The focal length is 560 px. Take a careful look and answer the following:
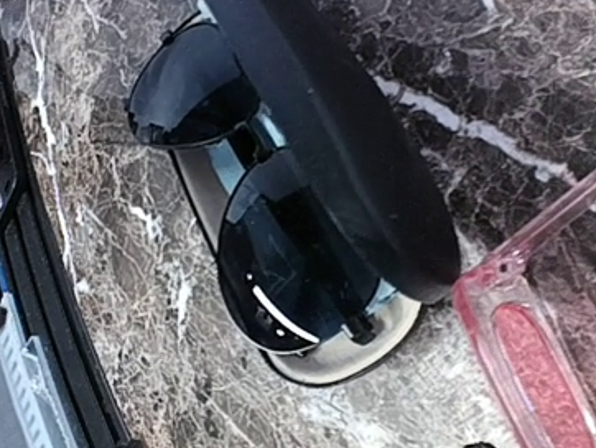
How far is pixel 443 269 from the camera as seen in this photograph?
0.383ft

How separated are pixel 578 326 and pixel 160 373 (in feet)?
0.616

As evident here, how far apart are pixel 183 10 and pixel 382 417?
210mm

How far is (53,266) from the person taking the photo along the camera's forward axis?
0.336 m

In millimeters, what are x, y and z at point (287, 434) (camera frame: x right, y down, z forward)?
(-4, 80, 206)

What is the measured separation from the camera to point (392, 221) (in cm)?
10.8

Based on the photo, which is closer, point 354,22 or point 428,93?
point 428,93

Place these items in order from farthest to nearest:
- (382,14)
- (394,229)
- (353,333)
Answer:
(382,14), (353,333), (394,229)

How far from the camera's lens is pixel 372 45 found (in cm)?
19.2

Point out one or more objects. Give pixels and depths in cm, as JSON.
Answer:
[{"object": "red-pink sunglasses", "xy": [549, 373], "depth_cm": 14.5}]

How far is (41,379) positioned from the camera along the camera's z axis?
0.330 metres

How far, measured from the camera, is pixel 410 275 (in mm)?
112

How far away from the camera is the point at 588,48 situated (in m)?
0.143

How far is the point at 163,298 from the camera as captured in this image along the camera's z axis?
0.259m

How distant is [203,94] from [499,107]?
0.327 ft

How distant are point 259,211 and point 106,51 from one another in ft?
0.657

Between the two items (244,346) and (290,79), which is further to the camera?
(244,346)

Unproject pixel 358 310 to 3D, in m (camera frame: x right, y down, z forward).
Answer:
(0.017, 0.025, 0.163)
